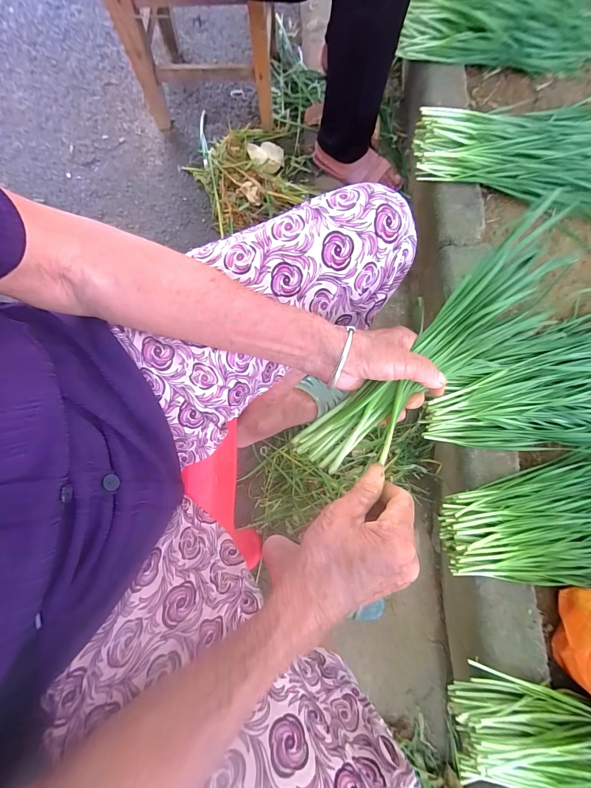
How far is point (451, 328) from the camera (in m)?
0.293
